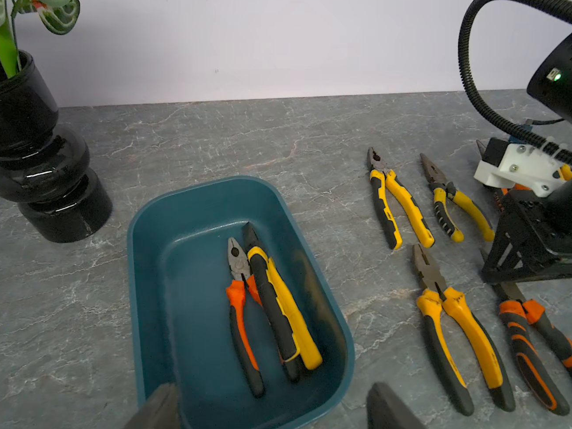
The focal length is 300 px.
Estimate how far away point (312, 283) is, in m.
0.28
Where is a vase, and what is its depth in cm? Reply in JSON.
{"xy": [0, 119], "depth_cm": 26.7}
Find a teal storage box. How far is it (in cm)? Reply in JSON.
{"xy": [181, 227], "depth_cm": 36.6}
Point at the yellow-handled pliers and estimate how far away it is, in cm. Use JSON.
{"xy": [445, 190], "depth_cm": 40.5}
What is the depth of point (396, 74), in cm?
57.9
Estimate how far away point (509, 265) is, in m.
0.29
